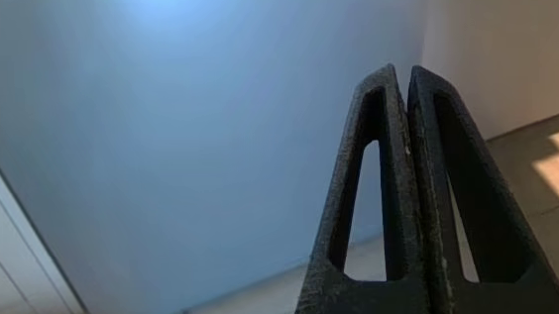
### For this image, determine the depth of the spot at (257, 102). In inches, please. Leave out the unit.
36

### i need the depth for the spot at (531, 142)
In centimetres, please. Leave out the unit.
146

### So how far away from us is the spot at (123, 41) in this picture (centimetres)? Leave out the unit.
78

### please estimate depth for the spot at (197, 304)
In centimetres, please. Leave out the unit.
126

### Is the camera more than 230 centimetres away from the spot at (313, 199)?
No

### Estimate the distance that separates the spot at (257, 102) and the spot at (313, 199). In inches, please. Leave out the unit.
10

